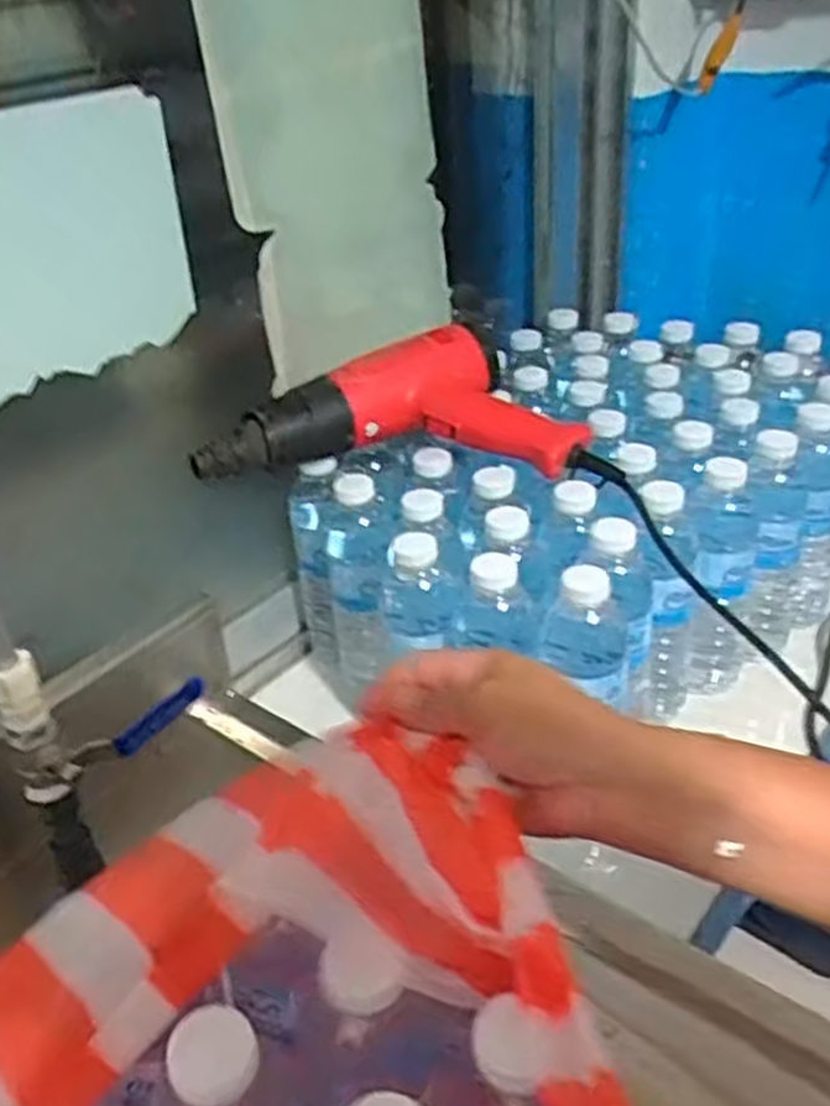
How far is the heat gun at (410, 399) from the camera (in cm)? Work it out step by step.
Edge pixels: (194, 451), (586, 448)
True span ≈ 29.7 cm
Span in pixels = √((586 - 194)² + (451 - 448)²) = 392 px
Focal length ≈ 970 px
Depth = focal length · true span / span in pixels = 970 · 29.7 / 392 = 73.5 cm
